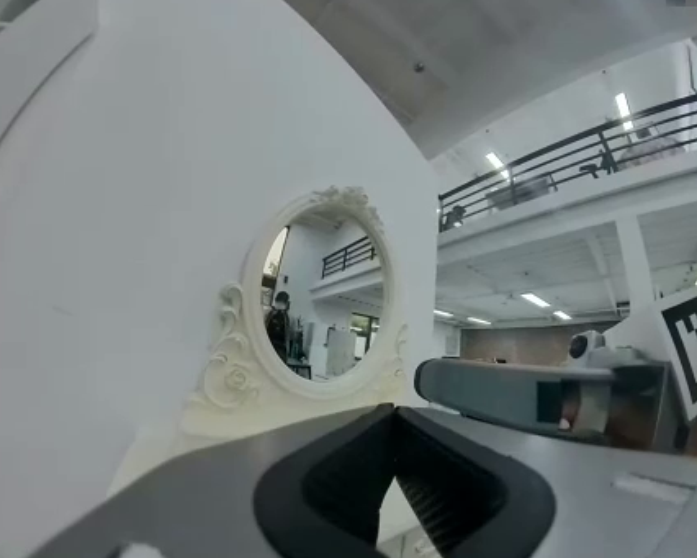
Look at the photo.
Tell me whether the surface at (x=187, y=352) is closer to the camera than the surface at (x=447, y=290).
=> Yes.
how much deeper in the frame is the surface at (x=611, y=202) than the surface at (x=300, y=225)
=> ~0.86 meters.
dist the surface at (x=447, y=290) to the surface at (x=300, y=225)?
=> ~4.60 meters.
Determine whether the surface at (x=301, y=120) is located at a distance greater than 0.65 meters from the camera.
=> Yes.
Estimate the distance that separates the surface at (x=301, y=120) and the surface at (x=557, y=324).
=> ~7.57 meters.
Judging from the image, how far is the surface at (x=503, y=234) from the surface at (x=611, y=202)?
=> ~1.39 meters.
Guess how far the surface at (x=557, y=324) is from the lens.
=> ~5.24 meters.
